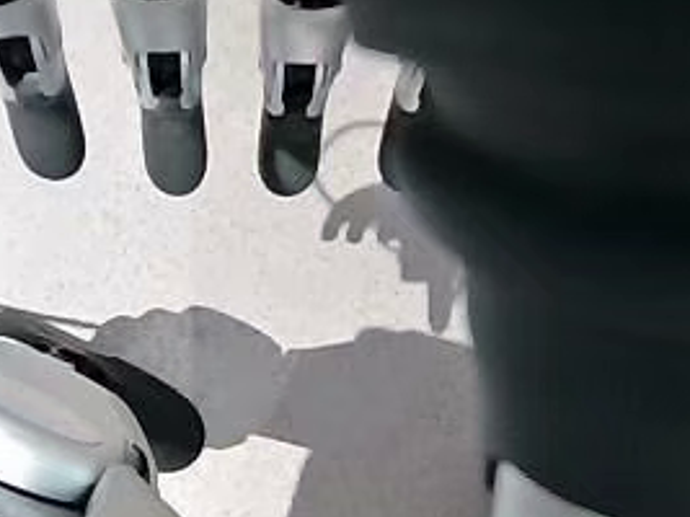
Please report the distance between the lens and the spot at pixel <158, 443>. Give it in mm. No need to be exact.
602 millimetres
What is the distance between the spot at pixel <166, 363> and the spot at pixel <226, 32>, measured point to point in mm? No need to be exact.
270 millimetres
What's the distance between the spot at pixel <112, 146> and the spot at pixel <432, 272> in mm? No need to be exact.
301 millimetres
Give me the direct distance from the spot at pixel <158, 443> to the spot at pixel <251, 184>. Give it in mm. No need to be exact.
229 millimetres
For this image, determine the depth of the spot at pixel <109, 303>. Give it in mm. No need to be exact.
616 millimetres
